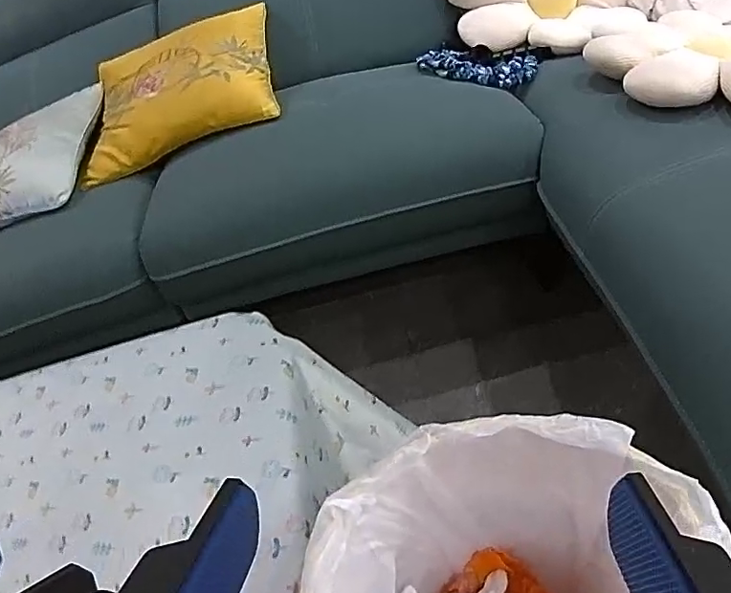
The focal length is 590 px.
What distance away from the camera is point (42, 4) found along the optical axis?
49.75 inches

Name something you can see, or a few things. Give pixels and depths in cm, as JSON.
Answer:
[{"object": "teal corner sofa", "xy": [335, 174], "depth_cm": 94.1}, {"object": "pale floral cloth", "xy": [67, 451], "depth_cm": 49.0}, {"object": "white bag", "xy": [392, 538], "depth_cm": 39.3}]

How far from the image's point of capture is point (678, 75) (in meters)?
0.783

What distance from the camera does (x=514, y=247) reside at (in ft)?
4.284

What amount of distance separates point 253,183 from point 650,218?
0.610 m

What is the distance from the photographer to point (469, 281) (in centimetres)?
125.9

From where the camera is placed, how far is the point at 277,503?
1.320ft

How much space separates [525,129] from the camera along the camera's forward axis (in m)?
0.943

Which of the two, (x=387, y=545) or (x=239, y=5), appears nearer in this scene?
(x=387, y=545)

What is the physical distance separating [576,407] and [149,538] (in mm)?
754

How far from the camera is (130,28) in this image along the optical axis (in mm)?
1308

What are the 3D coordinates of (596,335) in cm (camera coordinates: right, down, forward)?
(43.4, 7.0, 105.9)

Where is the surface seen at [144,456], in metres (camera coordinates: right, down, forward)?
(-0.189, 0.131, 0.466)

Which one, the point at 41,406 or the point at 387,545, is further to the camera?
the point at 41,406

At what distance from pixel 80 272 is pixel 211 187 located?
27.2cm

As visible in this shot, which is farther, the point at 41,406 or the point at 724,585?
the point at 41,406

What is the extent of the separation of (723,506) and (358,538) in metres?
0.374

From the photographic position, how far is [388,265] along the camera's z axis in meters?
1.043
